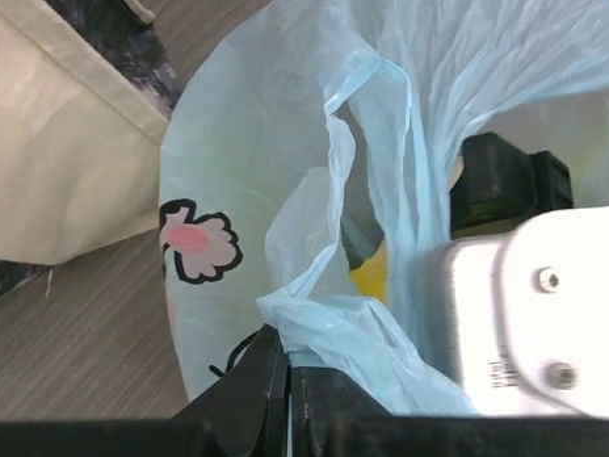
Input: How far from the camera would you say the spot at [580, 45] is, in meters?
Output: ~0.164 m.
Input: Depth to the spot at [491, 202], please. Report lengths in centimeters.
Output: ~17.8 cm.
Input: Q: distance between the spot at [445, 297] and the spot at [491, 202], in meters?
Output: ~0.068 m.
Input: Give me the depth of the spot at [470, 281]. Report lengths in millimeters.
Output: ~117 mm.
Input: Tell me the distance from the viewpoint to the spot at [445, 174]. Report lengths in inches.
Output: ~6.2 in.
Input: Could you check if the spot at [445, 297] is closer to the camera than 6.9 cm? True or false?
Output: False.
